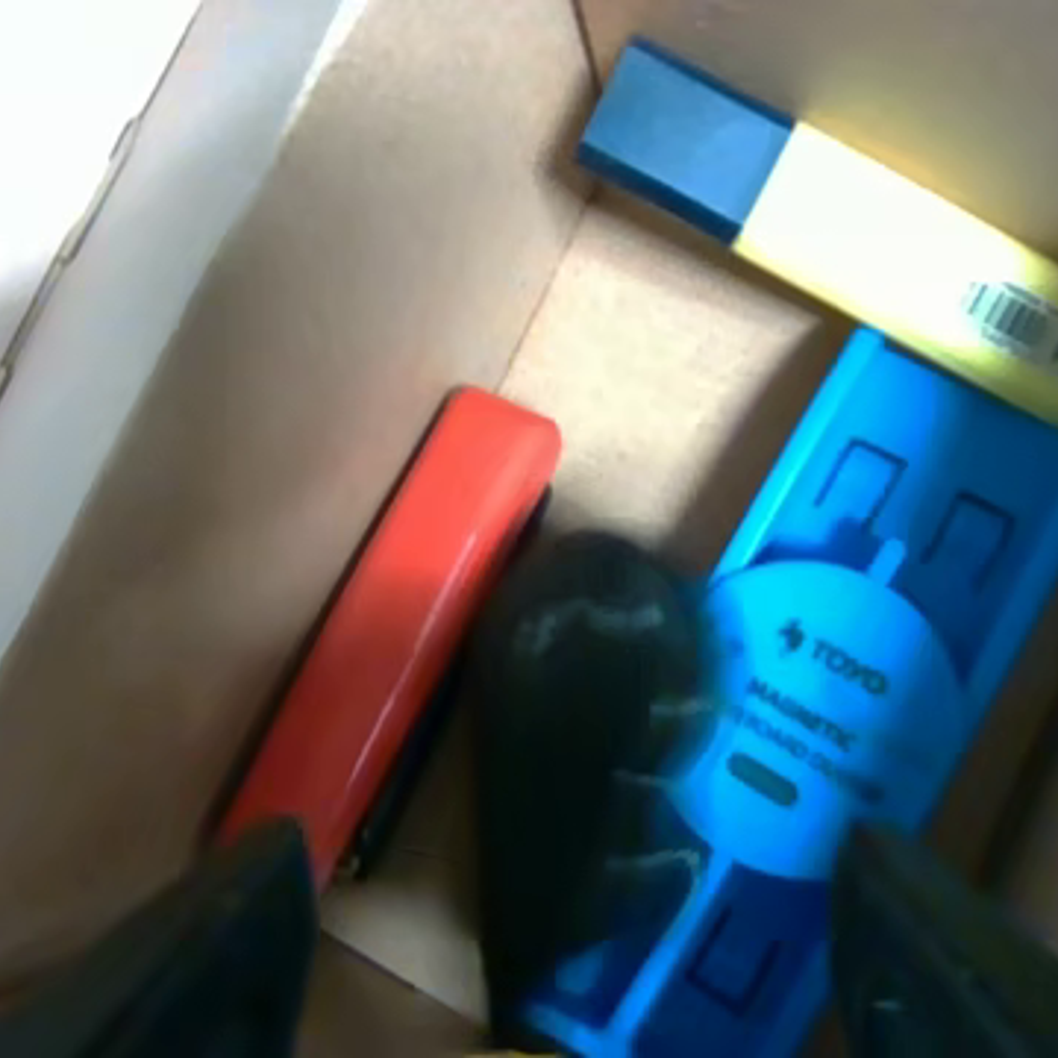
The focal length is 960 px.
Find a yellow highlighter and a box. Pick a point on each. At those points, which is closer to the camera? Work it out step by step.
Yellow highlighter: pixel (812, 210), depth ~ 16.8 cm
Box: pixel (342, 248), depth ~ 13.9 cm
Comparison: 13.9 < 16.8
Closer to the camera: box
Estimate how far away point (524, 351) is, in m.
0.214
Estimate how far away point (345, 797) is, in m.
0.169
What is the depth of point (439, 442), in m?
0.181
